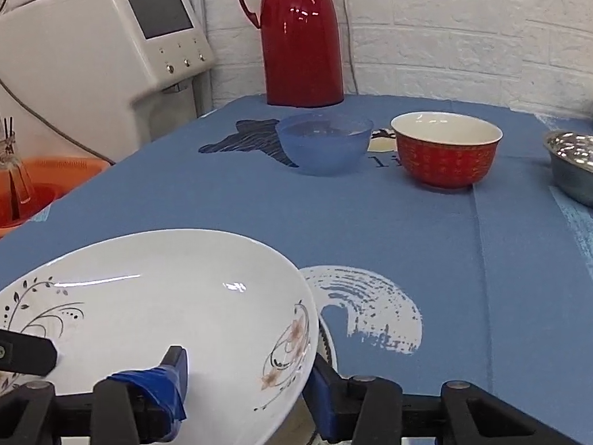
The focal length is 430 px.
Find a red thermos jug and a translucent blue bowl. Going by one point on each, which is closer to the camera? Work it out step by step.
Red thermos jug: at (298, 25), depth ≈ 62.4 cm
Translucent blue bowl: at (323, 144), depth ≈ 38.6 cm
Comparison: 38.6 < 62.4
Closer to the camera: translucent blue bowl
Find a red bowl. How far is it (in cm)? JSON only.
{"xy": [448, 152], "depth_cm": 32.2}
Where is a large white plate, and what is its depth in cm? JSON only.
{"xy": [218, 294], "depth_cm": 17.1}
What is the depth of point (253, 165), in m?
0.46
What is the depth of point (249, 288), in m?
0.16
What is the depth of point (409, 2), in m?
0.62
